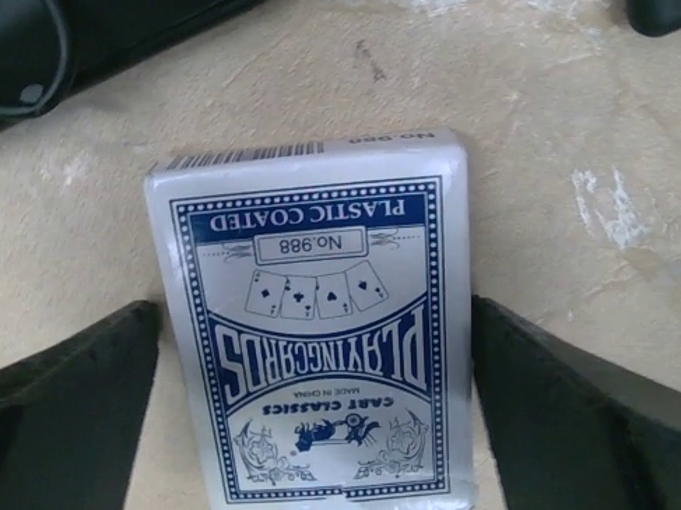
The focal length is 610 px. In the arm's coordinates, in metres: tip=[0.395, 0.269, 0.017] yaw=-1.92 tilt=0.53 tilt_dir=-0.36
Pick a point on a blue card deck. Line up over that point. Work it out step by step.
Blue card deck: at (315, 250)
Going straight down, the gripper lands at: (312, 316)
Gap right in the image: about 0.001 m
Gap up in the image: about 0.024 m
Image right, in the arm's axes = (cos(yaw), sin(yaw)) = (cos(-1.92), sin(-1.92)) = (-0.342, -0.940)
Image up, in the arm's axes = (-sin(yaw), cos(yaw)) = (0.940, -0.342)
Move = gap right * image right + gap up * image up = 0.001 * (-0.342, -0.940) + 0.024 * (0.940, -0.342) = (0.022, -0.009) m
Target = tip + move = (0.395, 0.269) + (0.022, -0.009) = (0.417, 0.260) m
Length of the move = sqrt(0.022^2 + (-0.009)^2) = 0.024 m
Lined up before moving (within 0.02 m)? 0.024 >= 0.02, so no
